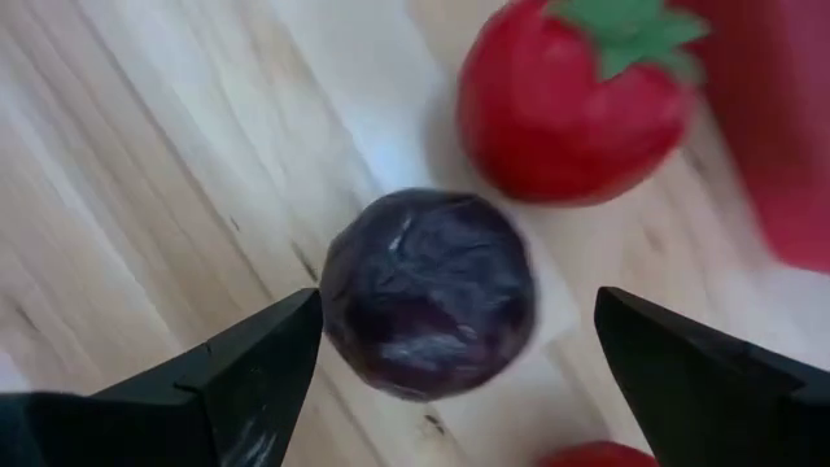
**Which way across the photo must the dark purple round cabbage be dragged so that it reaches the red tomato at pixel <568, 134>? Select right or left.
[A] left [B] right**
[B] right

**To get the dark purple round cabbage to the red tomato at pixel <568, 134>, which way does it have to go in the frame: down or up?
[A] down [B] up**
[B] up

